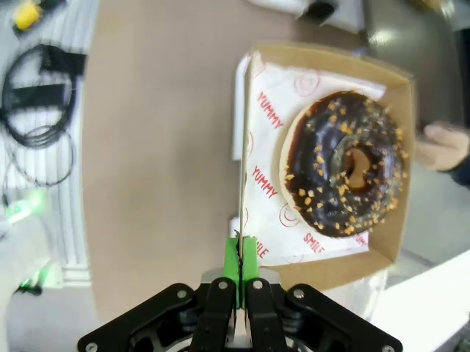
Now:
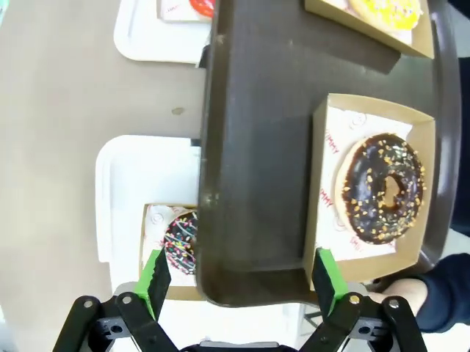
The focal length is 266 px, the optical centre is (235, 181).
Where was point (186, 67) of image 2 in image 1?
[288, 16]
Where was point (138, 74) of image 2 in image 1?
[255, 16]
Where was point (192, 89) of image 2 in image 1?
[294, 32]
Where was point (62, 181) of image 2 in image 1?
[191, 92]
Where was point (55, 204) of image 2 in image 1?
[182, 113]
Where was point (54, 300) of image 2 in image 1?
[165, 218]
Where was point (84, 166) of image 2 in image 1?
[215, 80]
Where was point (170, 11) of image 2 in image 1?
out of view
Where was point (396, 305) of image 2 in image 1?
on the gripper
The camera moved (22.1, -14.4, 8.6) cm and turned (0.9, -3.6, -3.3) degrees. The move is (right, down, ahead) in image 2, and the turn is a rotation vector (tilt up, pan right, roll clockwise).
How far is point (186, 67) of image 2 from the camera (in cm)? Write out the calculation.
Same point in image 1: (288, 16)
Lens distortion: too large to triangulate
Estimated depth ≈ 35.6 cm
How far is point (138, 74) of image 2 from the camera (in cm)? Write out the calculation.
Same point in image 1: (255, 16)
Lens distortion: too large to triangulate
Estimated depth ≈ 34.3 cm
